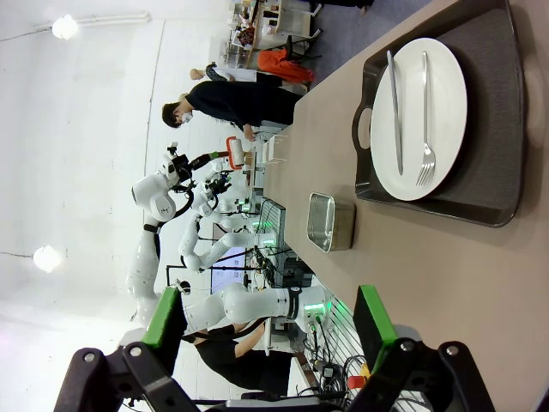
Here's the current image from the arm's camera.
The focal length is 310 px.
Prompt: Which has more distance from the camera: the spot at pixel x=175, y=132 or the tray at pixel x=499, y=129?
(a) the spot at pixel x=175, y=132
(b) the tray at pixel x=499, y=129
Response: (a) the spot at pixel x=175, y=132

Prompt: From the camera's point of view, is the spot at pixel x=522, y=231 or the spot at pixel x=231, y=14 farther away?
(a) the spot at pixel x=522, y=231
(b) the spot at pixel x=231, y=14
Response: (b) the spot at pixel x=231, y=14

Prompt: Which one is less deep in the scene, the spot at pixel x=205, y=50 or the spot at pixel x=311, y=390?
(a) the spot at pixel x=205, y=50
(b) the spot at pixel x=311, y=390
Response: (b) the spot at pixel x=311, y=390

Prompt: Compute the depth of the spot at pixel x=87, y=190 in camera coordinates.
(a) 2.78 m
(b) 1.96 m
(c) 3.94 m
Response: (c) 3.94 m

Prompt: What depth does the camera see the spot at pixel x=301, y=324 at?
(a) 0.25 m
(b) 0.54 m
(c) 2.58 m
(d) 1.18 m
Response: (d) 1.18 m

